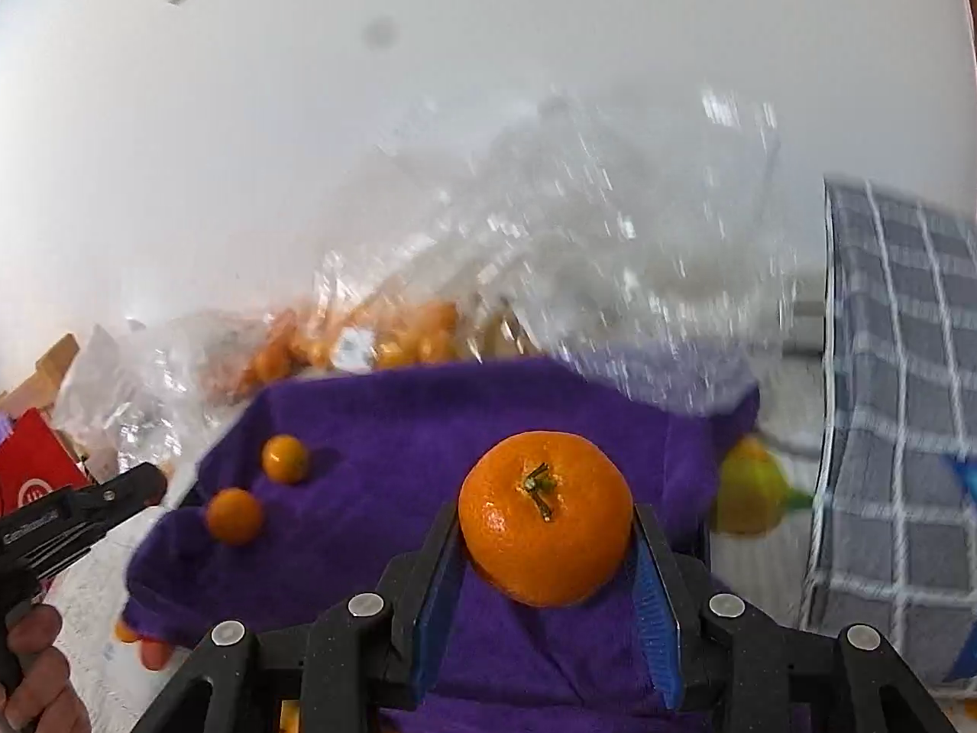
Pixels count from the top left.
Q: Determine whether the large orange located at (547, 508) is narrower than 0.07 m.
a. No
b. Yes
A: b. Yes
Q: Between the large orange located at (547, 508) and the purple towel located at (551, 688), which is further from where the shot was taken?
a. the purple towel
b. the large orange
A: a. the purple towel
